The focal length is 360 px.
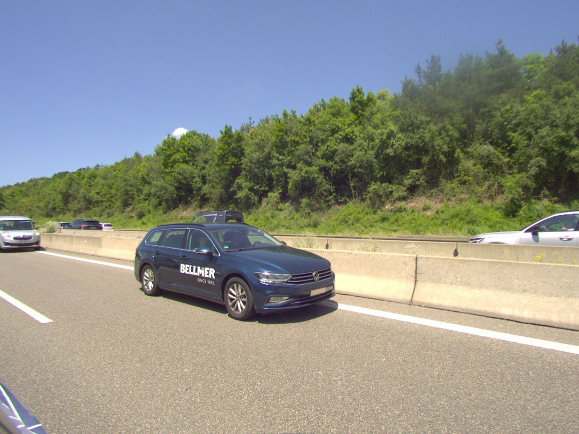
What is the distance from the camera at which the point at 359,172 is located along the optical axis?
131 feet

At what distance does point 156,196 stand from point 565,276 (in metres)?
71.9

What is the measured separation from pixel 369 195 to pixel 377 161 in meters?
3.75

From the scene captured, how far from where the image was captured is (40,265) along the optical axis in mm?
12991

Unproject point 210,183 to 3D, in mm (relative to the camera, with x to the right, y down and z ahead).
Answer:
(-13168, -5465, 59787)

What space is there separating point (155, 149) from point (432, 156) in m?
56.5

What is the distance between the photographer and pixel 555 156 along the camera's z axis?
30003 mm

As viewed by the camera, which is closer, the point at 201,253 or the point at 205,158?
the point at 201,253

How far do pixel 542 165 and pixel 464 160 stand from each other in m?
7.57

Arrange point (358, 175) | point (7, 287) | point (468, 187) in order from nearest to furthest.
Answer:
point (7, 287)
point (468, 187)
point (358, 175)

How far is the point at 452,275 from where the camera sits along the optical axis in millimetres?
5887

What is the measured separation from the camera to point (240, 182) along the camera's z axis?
5381cm

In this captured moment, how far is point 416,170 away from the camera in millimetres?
37991

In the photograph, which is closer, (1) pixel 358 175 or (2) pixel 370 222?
(2) pixel 370 222

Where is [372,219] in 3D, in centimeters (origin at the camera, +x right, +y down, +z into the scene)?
(873, 23, 3786)

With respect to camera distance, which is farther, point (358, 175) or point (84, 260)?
point (358, 175)

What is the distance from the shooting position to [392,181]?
1545 inches

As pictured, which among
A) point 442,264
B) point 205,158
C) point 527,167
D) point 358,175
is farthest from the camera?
point 205,158

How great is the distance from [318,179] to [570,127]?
2630 centimetres

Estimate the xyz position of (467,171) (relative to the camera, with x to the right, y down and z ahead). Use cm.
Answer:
(1750, -434, 3533)

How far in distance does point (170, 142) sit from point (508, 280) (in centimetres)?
7277

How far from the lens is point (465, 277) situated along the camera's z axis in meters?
5.74

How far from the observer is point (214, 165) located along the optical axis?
61.5 meters
